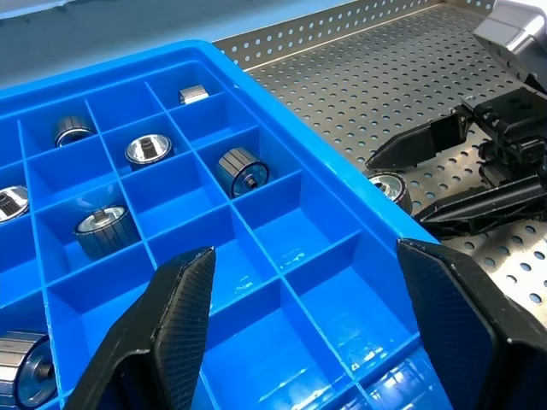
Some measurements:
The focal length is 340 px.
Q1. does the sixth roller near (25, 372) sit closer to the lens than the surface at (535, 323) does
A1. Nope.

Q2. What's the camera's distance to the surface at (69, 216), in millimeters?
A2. It's 203 millimeters away.

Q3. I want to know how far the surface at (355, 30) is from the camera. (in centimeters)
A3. The depth is 48.1 centimeters.

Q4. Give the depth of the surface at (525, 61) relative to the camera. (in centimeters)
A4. 16.0 centimeters or so.

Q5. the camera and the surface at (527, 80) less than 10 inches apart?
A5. Yep.

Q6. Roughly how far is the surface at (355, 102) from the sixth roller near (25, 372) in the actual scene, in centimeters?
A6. My estimate is 34.4 centimeters.

